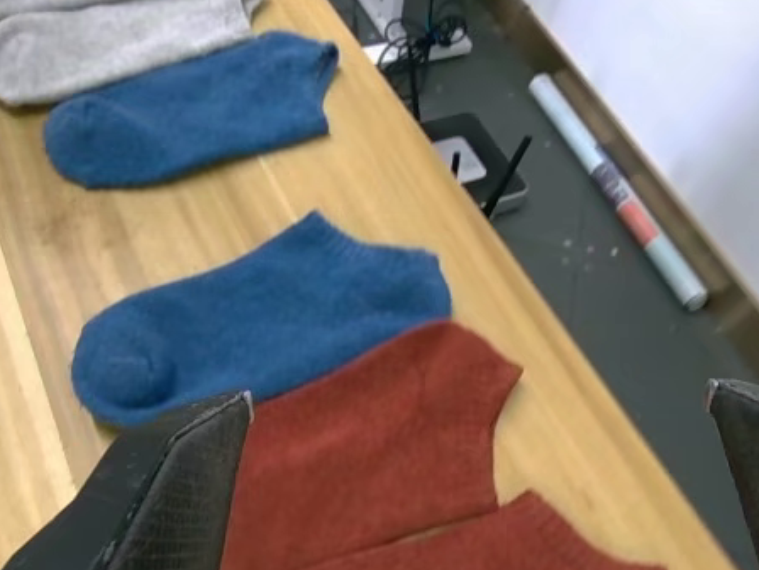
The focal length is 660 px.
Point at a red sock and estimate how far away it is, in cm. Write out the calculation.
Pixel: (366, 457)
Opposite edges: (322, 379), (386, 541)
Size in pixels = √((386 − 322)² + (541 − 379)²) = 174 px
True size ≈ 7.9 cm
Distance from the camera = focal length × true size ÷ size in pixels = 660 × 7.9 ÷ 174 = 30.0 cm
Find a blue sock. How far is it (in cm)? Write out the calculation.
Pixel: (249, 99)
Opposite edges: (51, 160), (332, 72)
Size in pixels = √((332 − 51)² + (160 − 72)²) = 294 px
True size ≈ 18.2 cm
Distance from the camera = focal length × true size ÷ size in pixels = 660 × 18.2 ÷ 294 = 40.9 cm
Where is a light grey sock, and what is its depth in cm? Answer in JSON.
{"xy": [39, 56], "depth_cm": 39.1}
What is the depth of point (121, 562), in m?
0.062
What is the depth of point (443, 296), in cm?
35.5
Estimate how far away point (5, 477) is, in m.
0.276
